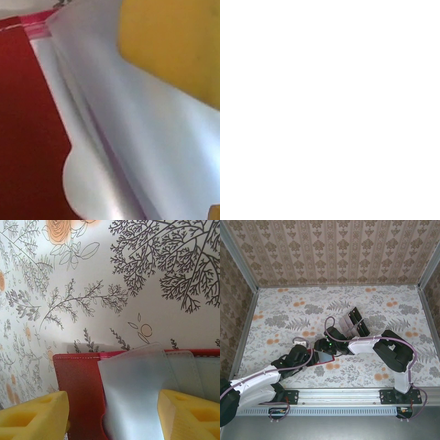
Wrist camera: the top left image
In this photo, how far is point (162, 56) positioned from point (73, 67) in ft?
0.191

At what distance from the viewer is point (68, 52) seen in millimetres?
131

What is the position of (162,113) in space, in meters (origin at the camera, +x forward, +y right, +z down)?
(0.140, 0.017, 0.001)

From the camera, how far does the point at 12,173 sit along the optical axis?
11.7 centimetres

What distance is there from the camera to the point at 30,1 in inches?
5.17

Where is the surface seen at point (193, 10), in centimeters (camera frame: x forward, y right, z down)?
(7.0, 1.4, -1.7)

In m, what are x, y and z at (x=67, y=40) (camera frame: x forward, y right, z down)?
(0.131, -0.013, -0.022)

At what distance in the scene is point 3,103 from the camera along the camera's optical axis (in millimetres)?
118

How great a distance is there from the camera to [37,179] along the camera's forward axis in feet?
0.394

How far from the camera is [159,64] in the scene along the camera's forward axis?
78mm

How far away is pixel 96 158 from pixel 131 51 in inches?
2.12

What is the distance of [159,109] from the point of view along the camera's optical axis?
0.459ft

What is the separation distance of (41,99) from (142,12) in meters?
0.050

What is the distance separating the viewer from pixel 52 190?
0.122m

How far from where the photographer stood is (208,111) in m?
0.149

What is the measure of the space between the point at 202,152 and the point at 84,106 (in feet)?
0.145

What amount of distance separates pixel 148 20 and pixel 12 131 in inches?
2.16

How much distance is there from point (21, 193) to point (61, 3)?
60 millimetres
